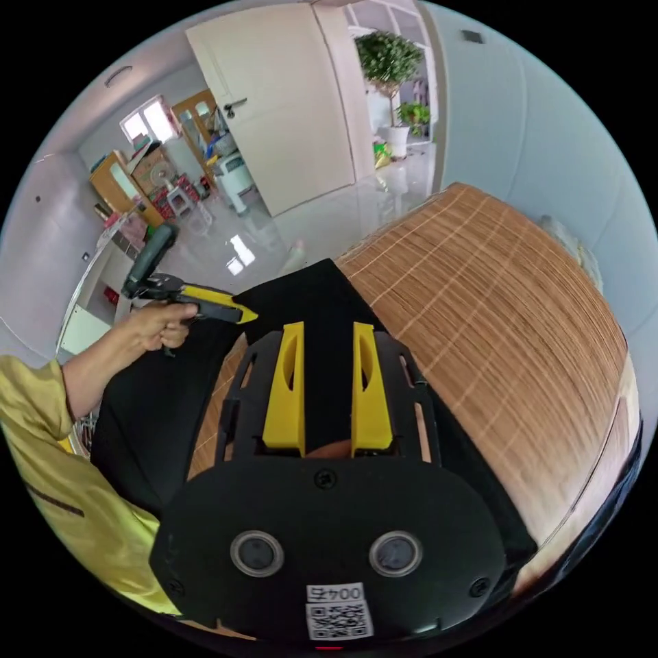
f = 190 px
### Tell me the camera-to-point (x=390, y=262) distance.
36.9 cm

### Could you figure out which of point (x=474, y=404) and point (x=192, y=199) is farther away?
point (x=192, y=199)

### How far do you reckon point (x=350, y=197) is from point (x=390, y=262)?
178.2 cm

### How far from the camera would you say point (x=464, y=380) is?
25.5 cm

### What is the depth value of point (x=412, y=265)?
35.5 cm

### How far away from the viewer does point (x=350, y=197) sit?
164.2 cm

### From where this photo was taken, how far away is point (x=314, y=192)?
169.0 cm

